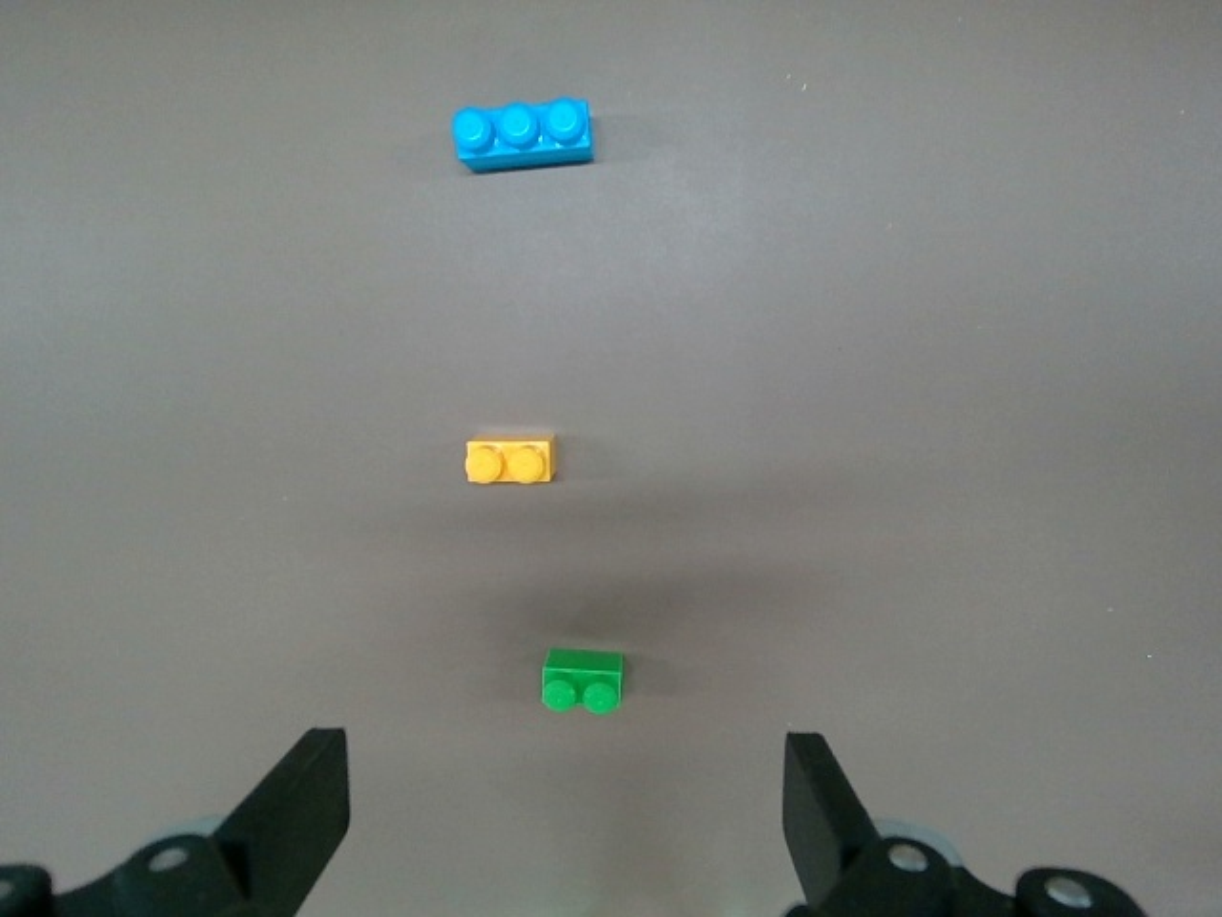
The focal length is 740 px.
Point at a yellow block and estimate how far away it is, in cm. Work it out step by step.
Pixel: (510, 459)
Opposite edges: (466, 459), (552, 459)
Size in pixels = 552 - 466 = 86 px
Physical size ~ 6.4 cm
Distance = focal length * physical size / size in pixels = 740 * 6.4 / 86 = 55.1 cm
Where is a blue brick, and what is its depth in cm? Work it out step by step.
Pixel: (520, 134)
Opposite edges: (455, 140), (590, 128)
Size in pixels = sqrt((590 - 455)**2 + (140 - 128)**2) = 136 px
Physical size ~ 9.4 cm
Distance = focal length * physical size / size in pixels = 740 * 9.4 / 136 = 51.1 cm
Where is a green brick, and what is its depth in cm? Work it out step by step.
Pixel: (579, 677)
Opposite edges: (542, 678), (620, 684)
Size in pixels = sqrt((620 - 542)**2 + (684 - 678)**2) = 78 px
Physical size ~ 6.2 cm
Distance = focal length * physical size / size in pixels = 740 * 6.2 / 78 = 58.8 cm
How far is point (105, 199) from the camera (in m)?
0.566
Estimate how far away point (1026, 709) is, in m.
0.620
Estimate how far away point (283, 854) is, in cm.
12.1
